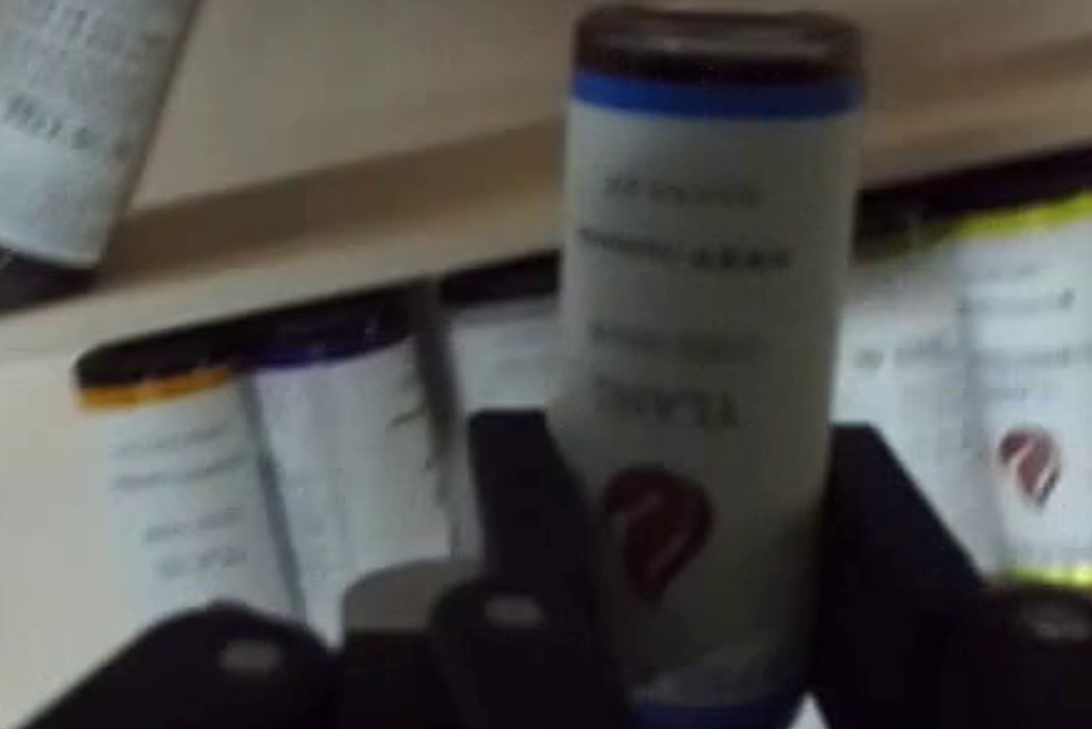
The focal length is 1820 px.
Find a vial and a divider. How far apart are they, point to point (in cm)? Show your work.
Vial: at (705, 279), depth ≈ 14.8 cm
Divider: at (297, 250), depth ≈ 24.7 cm
Difference in the image plane ≈ 3.7 cm
Depth difference = 24.7 − 14.8 = 9.9 cm
Total distance = √(difference in the image plane² + depth difference²) = √(3.7² + 9.9²) = 10.6 cm
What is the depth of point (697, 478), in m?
0.152
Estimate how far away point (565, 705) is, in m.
0.113
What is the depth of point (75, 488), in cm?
27.0
